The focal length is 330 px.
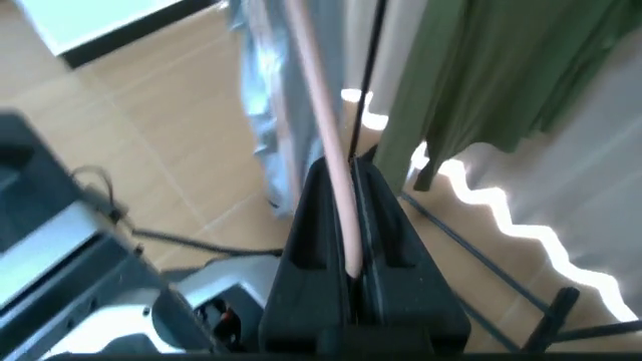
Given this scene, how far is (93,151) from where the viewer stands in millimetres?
1265

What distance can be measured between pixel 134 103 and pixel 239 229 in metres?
0.76

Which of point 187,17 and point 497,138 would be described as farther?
point 187,17

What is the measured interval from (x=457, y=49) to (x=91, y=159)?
133.5cm

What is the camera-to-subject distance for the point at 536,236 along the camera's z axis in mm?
1013

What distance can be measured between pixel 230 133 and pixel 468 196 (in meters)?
0.90

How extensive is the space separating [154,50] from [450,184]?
4.637 ft

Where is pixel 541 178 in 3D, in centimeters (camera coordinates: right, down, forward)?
(65.4, -0.4, 95.6)

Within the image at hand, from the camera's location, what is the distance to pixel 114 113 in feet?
4.43

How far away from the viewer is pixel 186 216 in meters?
1.13

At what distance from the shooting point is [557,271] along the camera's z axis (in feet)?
3.21

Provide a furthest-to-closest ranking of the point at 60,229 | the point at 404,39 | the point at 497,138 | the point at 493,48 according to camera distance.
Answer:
the point at 404,39, the point at 497,138, the point at 493,48, the point at 60,229

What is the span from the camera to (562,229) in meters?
0.98

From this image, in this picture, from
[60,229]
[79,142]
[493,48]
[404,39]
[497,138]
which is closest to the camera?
[60,229]

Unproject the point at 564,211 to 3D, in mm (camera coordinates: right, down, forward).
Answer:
(719, 90, 950)

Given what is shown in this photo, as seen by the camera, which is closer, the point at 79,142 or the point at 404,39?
the point at 404,39

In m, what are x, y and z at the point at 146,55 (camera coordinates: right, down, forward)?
(-0.797, -0.576, 1.491)

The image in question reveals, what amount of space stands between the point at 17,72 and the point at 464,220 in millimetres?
1994

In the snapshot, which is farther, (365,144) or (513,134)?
(365,144)

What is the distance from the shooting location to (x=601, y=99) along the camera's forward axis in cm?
71.9

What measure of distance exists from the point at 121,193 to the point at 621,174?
151.2 cm

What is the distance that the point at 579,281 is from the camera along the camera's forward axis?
954 mm

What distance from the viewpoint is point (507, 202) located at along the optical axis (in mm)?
1049
